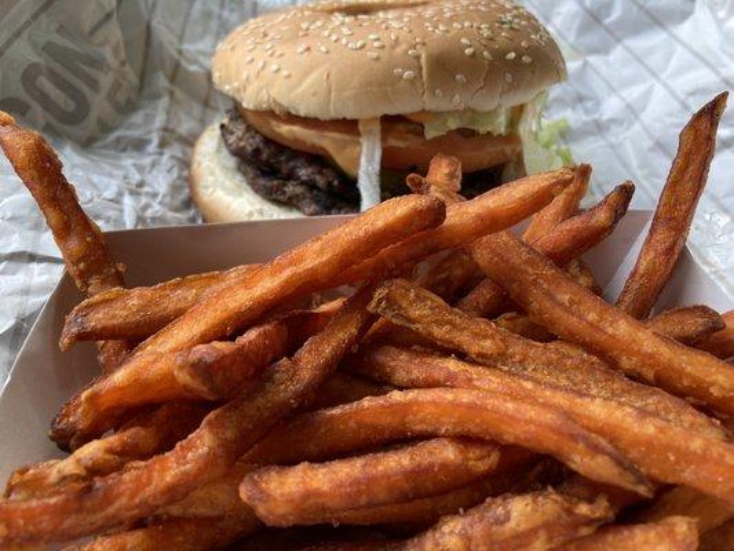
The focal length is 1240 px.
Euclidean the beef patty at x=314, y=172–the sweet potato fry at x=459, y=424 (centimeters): 15.9
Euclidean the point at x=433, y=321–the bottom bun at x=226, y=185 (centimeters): 16.3
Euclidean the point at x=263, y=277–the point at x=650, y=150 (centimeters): 23.0
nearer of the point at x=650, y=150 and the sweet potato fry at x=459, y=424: sweet potato fry at x=459, y=424
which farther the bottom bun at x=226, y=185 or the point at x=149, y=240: bottom bun at x=226, y=185
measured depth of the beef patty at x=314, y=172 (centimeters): 37.9
